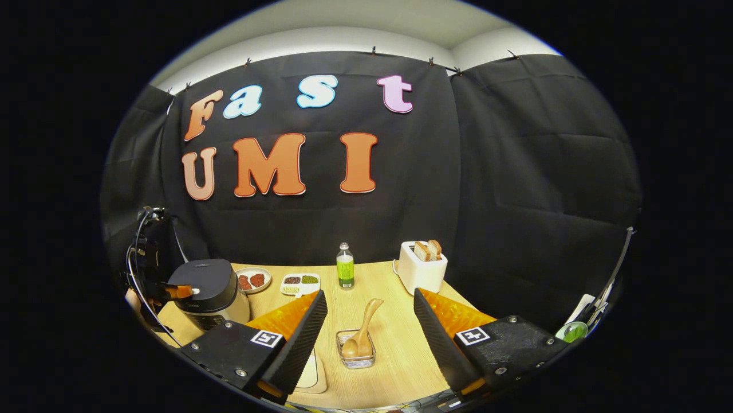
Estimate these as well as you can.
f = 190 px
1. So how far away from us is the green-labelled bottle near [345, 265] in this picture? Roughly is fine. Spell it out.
sixty-three centimetres
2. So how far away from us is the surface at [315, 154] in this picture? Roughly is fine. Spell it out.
seventy-eight centimetres
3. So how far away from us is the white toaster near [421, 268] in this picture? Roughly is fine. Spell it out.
fifty-four centimetres
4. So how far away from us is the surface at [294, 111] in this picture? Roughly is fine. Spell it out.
seventy-one centimetres
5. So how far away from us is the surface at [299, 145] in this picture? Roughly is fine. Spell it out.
seventy-six centimetres
